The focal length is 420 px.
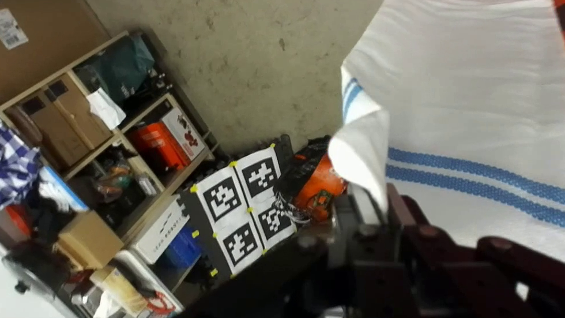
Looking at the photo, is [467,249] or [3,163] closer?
[467,249]

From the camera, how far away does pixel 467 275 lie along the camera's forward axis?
9.9 centimetres

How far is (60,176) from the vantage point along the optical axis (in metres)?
1.669

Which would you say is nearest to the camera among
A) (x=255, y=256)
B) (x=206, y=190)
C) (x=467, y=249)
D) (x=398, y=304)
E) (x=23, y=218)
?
(x=398, y=304)

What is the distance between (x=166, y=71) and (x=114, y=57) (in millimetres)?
373

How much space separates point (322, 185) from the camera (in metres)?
1.936

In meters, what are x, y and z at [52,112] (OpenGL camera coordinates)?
(-0.941, 0.191, -1.759)

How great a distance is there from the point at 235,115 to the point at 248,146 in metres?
0.200

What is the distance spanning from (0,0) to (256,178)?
139.0 centimetres

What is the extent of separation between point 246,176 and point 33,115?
3.210 ft

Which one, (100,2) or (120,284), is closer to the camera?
(120,284)

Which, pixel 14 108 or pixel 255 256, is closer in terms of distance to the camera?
pixel 14 108

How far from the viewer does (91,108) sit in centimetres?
186.6

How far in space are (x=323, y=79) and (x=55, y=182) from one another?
3.821ft

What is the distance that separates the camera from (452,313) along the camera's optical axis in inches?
3.75

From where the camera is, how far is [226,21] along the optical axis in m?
1.916

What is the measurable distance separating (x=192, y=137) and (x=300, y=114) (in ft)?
2.037

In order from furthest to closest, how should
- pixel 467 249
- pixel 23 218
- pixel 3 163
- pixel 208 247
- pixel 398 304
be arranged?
pixel 208 247 → pixel 23 218 → pixel 3 163 → pixel 467 249 → pixel 398 304

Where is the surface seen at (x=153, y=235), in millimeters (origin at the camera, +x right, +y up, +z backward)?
(-554, -329, -1822)

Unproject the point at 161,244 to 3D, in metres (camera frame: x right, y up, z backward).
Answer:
(-0.532, -0.378, -1.866)

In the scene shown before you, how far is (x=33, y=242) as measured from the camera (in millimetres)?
1692

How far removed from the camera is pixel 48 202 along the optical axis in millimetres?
1692

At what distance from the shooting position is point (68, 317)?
183.9 centimetres
